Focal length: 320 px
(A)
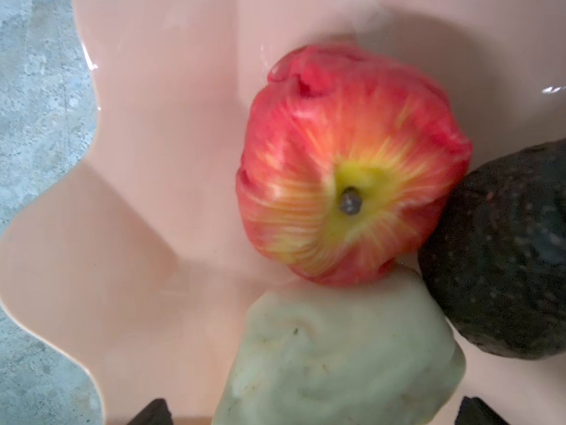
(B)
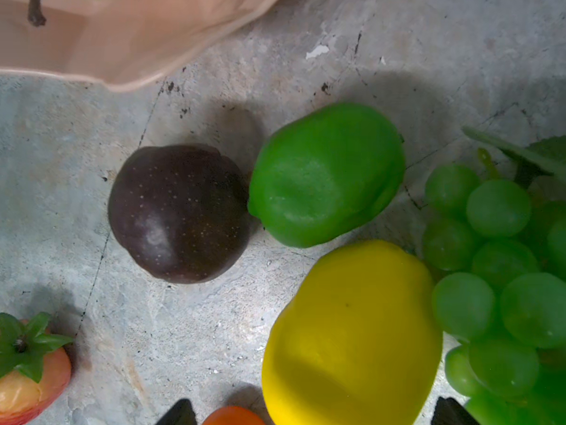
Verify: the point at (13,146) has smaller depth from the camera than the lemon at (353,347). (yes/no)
No.
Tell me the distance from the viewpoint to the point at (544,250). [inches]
3.5
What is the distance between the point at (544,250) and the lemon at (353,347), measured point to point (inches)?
2.6
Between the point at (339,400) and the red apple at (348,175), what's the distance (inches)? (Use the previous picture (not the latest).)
2.2
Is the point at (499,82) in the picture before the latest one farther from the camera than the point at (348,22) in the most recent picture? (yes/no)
No.
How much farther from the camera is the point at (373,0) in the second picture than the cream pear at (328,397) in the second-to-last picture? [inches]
2.6
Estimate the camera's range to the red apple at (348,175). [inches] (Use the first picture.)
3.1
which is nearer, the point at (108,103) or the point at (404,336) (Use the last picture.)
point at (404,336)
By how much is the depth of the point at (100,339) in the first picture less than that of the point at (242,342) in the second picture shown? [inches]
2.3
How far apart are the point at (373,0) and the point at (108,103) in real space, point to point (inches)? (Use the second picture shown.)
6.3
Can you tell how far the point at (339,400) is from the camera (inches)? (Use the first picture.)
3.1
